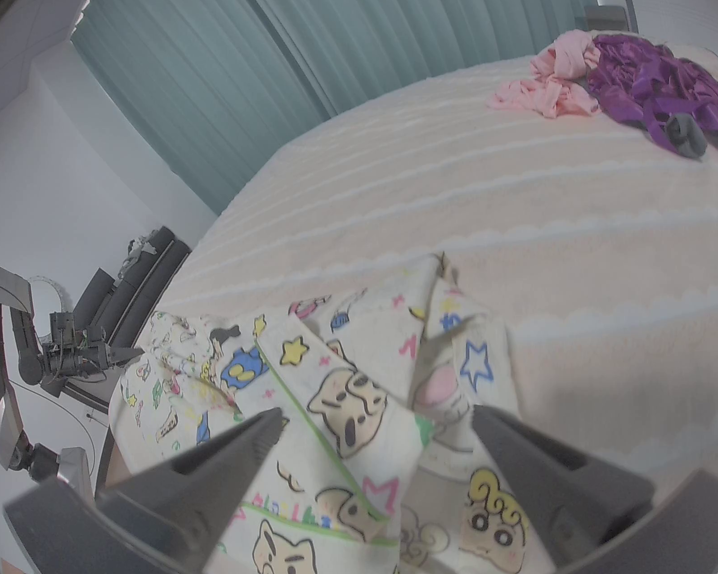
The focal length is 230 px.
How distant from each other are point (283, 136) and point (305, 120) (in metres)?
0.231

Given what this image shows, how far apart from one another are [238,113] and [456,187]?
6.412 feet

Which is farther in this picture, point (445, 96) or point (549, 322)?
point (445, 96)

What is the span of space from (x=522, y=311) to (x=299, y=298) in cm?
19.0

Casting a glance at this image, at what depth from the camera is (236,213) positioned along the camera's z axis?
671 millimetres

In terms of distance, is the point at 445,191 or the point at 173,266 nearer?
the point at 445,191

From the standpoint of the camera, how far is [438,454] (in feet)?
0.319

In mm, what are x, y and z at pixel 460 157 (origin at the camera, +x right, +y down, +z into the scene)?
(124, -161, 252)

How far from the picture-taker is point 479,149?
246 mm

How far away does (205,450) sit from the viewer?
0.176 feet

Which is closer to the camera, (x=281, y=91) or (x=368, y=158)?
(x=368, y=158)

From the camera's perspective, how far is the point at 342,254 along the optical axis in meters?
0.242

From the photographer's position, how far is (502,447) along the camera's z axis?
0.207ft

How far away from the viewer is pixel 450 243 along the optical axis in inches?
7.11

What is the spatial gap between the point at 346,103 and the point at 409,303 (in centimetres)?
159.4

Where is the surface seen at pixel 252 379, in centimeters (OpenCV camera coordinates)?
(-7.8, 6.6, 15.4)

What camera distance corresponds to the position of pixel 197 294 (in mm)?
407

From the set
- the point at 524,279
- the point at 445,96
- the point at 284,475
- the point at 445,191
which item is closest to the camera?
the point at 284,475

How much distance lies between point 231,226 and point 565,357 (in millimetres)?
692

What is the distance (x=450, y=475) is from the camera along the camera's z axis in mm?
87

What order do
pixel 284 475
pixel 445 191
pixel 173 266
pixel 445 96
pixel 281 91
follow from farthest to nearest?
pixel 173 266 → pixel 281 91 → pixel 445 96 → pixel 445 191 → pixel 284 475

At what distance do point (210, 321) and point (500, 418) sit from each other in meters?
0.295

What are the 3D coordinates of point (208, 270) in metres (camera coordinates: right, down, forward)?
(-0.326, -0.038, 0.459)
